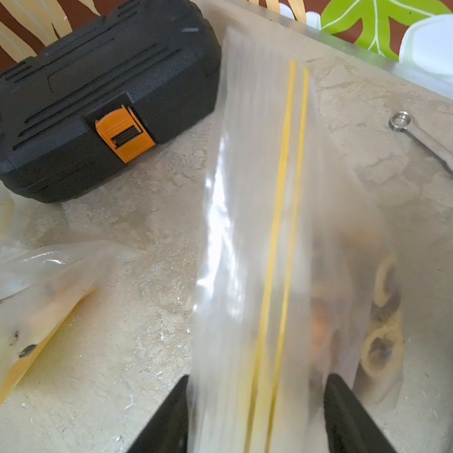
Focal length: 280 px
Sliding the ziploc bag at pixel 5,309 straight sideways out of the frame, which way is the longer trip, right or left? right
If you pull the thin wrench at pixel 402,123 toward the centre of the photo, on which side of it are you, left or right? left
